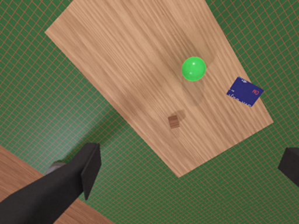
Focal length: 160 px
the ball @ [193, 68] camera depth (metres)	0.347
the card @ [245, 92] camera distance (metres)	0.420
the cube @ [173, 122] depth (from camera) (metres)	0.427
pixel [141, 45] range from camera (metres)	0.382
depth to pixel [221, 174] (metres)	0.522
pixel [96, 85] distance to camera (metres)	0.418
